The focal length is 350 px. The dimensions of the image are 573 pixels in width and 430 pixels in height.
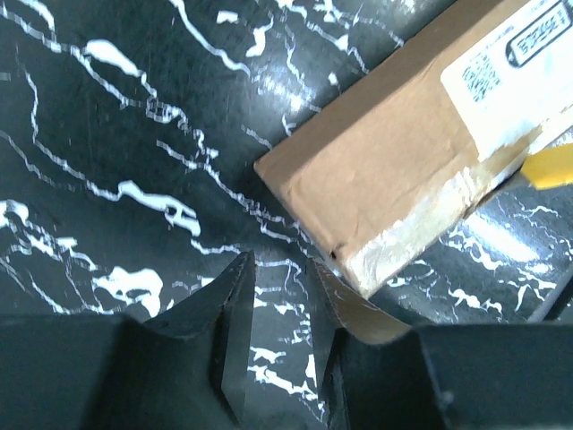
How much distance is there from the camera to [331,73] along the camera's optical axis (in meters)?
0.208

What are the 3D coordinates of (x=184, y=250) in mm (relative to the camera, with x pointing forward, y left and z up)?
(215, 64, -20)

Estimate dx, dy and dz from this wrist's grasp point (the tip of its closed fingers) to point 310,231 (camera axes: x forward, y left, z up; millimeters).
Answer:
(3, -12, 14)

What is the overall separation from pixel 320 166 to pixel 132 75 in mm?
118

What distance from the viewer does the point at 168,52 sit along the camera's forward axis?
0.186m

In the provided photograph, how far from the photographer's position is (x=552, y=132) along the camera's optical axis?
0.164 m

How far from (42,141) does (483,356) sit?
0.219m

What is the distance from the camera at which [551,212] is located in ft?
0.892

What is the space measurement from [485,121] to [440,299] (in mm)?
159

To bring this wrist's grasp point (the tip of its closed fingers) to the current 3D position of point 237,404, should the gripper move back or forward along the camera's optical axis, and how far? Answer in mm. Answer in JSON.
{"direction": "back", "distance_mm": 57}

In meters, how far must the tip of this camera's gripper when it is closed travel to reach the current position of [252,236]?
0.077

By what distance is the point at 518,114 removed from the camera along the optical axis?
157 millimetres

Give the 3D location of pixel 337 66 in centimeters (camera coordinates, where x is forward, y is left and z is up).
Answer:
(20.8, -3.0, 9.0)

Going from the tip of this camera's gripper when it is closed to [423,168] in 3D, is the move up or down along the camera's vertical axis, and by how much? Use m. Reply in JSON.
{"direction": "up", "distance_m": 0.041}

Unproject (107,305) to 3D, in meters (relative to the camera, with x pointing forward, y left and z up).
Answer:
(0.214, 0.111, -0.053)

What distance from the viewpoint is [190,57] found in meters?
0.189

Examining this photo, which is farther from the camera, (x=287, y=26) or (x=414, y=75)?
(x=287, y=26)

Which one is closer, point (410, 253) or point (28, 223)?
point (410, 253)

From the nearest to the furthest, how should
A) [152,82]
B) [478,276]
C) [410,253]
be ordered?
[410,253], [152,82], [478,276]

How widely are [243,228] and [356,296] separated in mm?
132

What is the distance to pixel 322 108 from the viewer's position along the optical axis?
0.212 metres

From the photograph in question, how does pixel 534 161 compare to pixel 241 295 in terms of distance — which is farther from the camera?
pixel 534 161

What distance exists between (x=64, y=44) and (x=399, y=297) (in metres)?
0.261

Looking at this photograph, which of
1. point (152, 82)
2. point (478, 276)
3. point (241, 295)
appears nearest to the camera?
point (241, 295)

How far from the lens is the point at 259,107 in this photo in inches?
8.02

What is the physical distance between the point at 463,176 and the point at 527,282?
0.612ft

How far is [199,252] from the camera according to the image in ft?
0.714
